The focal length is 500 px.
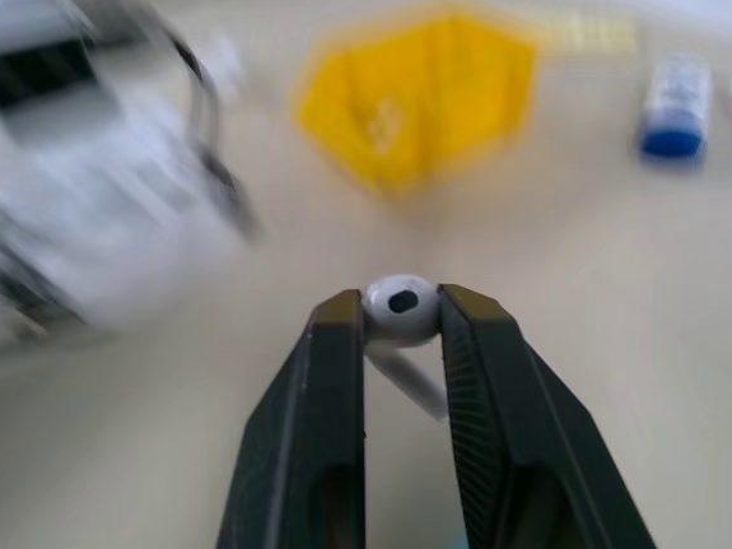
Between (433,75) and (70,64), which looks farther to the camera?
(433,75)

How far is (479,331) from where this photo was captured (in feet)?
0.24

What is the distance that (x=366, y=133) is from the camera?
42.5 cm

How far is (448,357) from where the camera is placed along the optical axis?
0.286 ft

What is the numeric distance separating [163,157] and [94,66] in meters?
0.07

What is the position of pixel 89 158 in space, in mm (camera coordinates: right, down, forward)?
(-77, -32, 140)

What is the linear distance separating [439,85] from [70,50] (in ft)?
1.10

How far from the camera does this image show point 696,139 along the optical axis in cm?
37.0

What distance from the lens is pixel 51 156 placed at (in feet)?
0.46

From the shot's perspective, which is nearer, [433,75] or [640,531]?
[640,531]

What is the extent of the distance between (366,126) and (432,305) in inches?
13.87

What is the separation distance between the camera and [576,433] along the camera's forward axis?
62mm

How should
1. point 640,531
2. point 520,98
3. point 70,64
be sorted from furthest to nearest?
1. point 520,98
2. point 70,64
3. point 640,531

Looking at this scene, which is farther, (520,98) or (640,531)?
(520,98)

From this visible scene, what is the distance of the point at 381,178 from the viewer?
369 mm

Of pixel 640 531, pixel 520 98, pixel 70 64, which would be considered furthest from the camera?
pixel 520 98

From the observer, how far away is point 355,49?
39.0cm

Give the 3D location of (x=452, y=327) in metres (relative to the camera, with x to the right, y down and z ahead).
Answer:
(0.015, 0.009, 0.086)

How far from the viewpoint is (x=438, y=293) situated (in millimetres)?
99

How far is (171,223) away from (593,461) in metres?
0.12

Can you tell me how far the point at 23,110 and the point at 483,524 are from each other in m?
0.19

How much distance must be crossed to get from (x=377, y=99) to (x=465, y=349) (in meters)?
0.38

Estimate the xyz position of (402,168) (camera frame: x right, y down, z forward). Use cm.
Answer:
(2.7, -7.7, 36.6)
